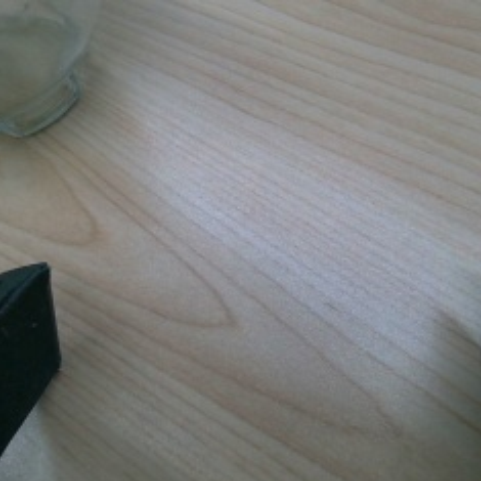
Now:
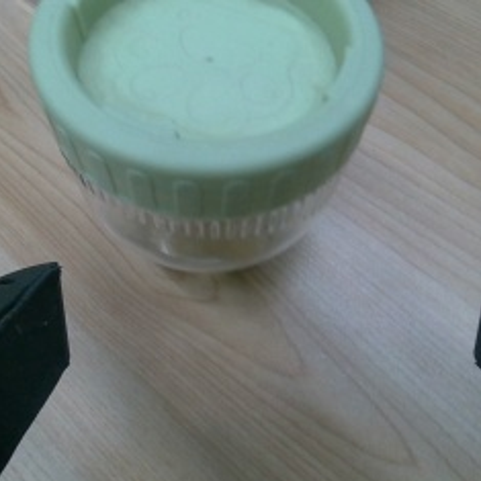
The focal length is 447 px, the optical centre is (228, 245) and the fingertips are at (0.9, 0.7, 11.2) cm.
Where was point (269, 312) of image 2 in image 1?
[57, 178]
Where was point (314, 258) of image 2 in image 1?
[113, 113]
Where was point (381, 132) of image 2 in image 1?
out of view
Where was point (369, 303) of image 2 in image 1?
[184, 155]
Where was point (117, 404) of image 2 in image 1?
out of view
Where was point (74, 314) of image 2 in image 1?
out of view
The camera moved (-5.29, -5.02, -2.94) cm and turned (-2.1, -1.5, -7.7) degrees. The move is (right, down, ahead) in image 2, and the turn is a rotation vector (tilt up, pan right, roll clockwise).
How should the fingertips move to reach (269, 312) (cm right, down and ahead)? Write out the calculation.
Match in image 1: (57, 178)
Lens distortion: small
With the camera's turn undone = (57, 178) rotated by (2.1, 1.5, 7.7) degrees = (81, 140)
Parallax in x = 81 - 269 = -188 px
Pixels from centre = 81 - 228 = -147 px
Depth = (focal length * move right - pixels from centre * move ahead) / parallax = (447 * (-5.29) - (-147) * (-2.94)) / (-188) = (-2364.63 - 432.18) / (-188) = -2796.81 / (-188) = 14.9 cm
Right of the camera = (x - centre x) * depth / focal length = (269 - 228) * 14.9 / 447 = 1.4 cm
Down from the camera = (y - centre y) * depth / focal length = (312 - 245) * 14.9 / 447 = 2.2 cm
Offset = (right, down, depth) - fingertips = (1.4, 2.2, 14.9) - (0.9, 0.7, 11.2) = (0.5, 1.5, 3.7) cm
Between the fingers? no
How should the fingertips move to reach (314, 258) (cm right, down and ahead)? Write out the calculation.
Match in image 1: (113, 113)
Lens distortion: small
With the camera's turn undone = (113, 113) rotated by (2.1, 1.5, 7.7) degrees = (144, 82)
Parallax in y = 82 - 258 = -176 px
Pixels from centre = 82 - 245 = -163 px
Depth = (focal length * move down - pixels from centre * move ahead) / parallax = (447 * (-5.02) - (-163) * (-2.94)) / (-176) = (-2243.94 - 479.22) / (-176) = -2723.16 / (-176) = 15.5 cm
Right of the camera = (x - centre x) * depth / focal length = (314 - 228) * 15.5 / 447 = 3.0 cm
Down from the camera = (y - centre y) * depth / focal length = (258 - 245) * 15.5 / 447 = 0.5 cm
Offset = (right, down, depth) - fingertips = (3.0, 0.5, 15.5) - (0.9, 0.7, 11.2) = (2.1, -0.2, 4.3) cm
Between the fingers? no
